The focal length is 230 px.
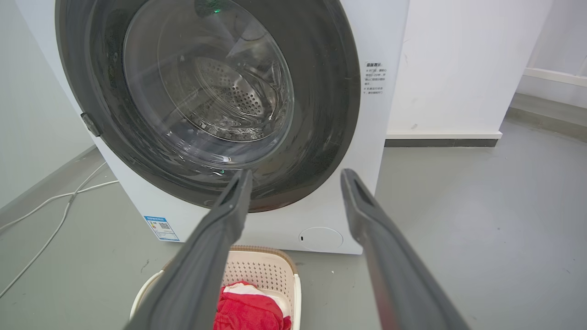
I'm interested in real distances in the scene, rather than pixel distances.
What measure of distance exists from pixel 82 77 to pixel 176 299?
0.49 meters

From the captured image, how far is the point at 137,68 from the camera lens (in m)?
0.40

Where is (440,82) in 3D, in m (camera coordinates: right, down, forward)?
(0.587, -0.312, 0.861)

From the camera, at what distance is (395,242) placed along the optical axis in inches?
2.77

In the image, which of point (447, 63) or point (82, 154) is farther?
point (82, 154)

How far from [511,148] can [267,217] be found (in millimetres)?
1150

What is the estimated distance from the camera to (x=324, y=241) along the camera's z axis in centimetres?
60.7

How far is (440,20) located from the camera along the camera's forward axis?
0.74 m

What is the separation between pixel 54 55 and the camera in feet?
1.25

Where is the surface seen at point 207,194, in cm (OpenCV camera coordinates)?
(-18.4, 7.0, 49.6)

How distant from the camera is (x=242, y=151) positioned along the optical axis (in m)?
0.47

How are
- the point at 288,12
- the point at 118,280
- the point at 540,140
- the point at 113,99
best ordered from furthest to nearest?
the point at 540,140 > the point at 118,280 > the point at 113,99 > the point at 288,12

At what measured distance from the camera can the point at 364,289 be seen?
57.2cm

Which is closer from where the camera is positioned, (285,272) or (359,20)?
(359,20)

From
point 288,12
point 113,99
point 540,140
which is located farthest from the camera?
point 540,140

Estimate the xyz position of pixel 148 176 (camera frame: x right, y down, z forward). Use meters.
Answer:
(-0.309, 0.031, 0.486)

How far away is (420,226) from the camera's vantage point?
0.71 m

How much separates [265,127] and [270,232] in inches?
11.91

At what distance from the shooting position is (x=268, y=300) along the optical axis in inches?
19.99

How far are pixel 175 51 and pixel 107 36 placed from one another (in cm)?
10.0

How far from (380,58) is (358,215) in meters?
0.32

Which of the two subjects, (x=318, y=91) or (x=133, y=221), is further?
(x=133, y=221)

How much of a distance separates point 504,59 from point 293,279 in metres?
1.04
